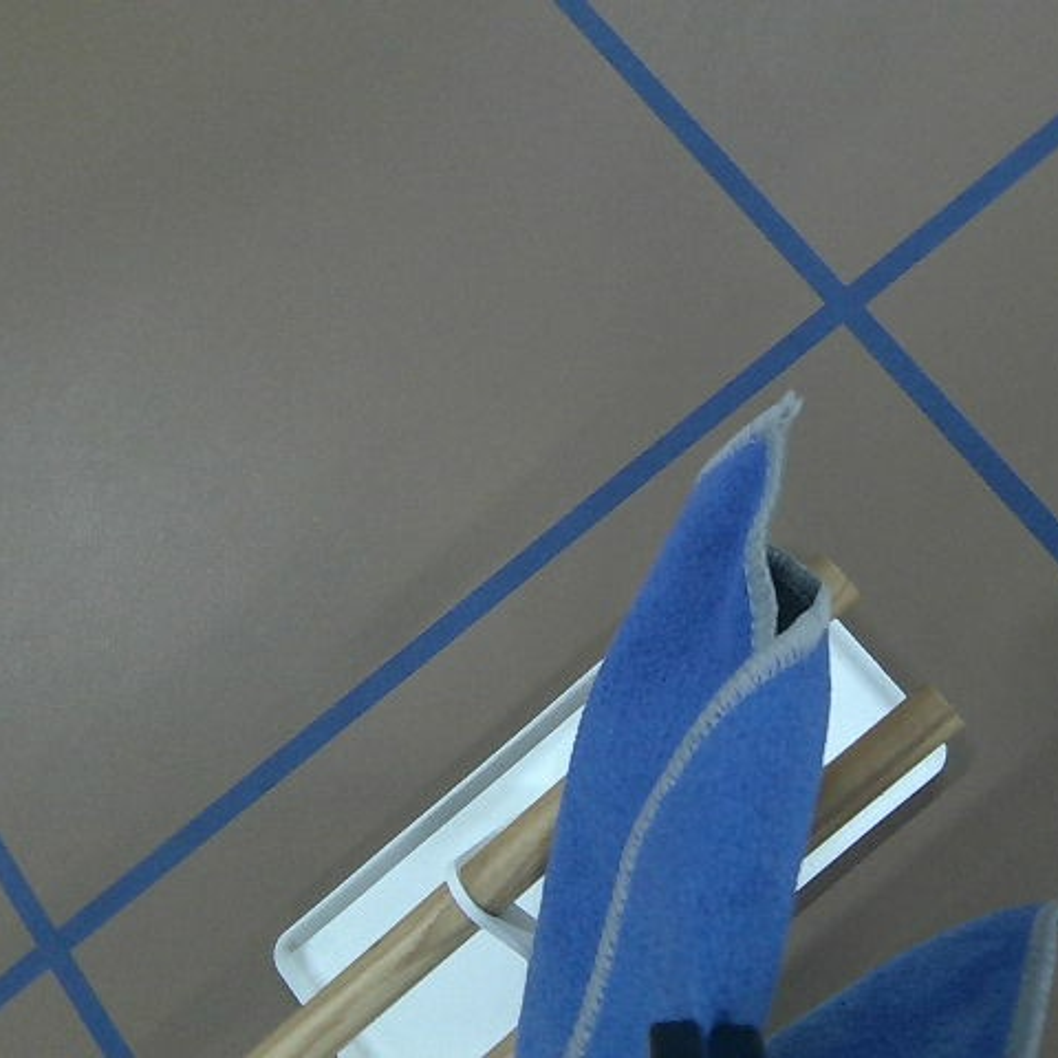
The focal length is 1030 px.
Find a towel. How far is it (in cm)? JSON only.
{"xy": [697, 759], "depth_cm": 17.4}
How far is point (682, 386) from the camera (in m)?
0.394
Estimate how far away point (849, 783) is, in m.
0.265
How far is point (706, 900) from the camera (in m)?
0.163
